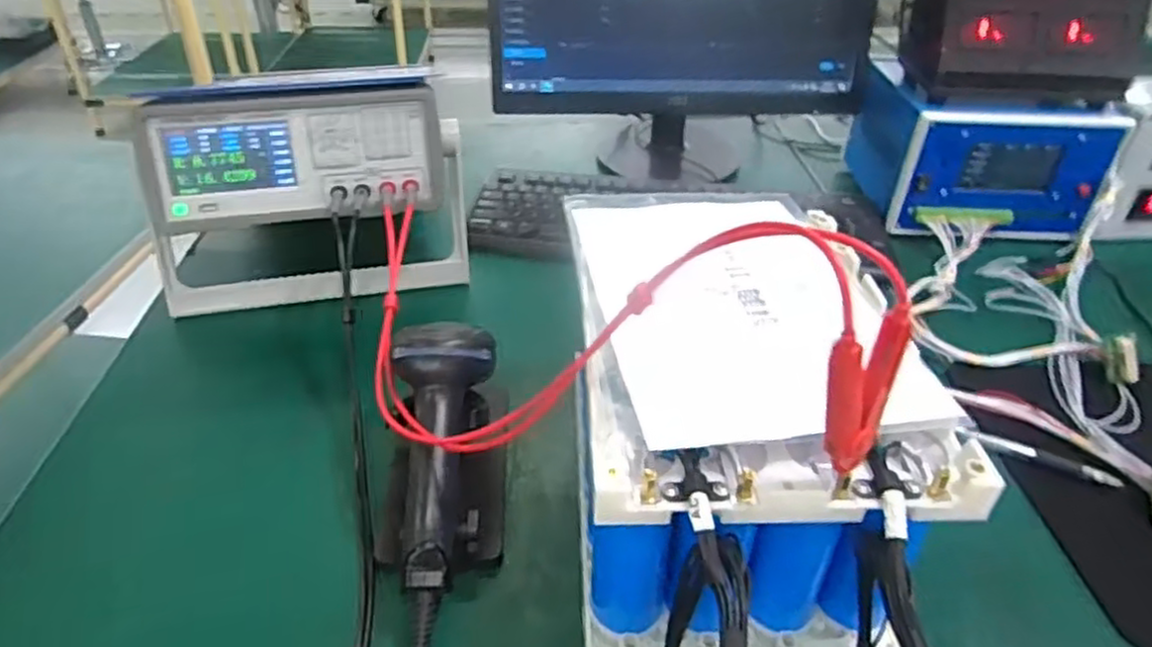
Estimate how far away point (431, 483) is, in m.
0.410
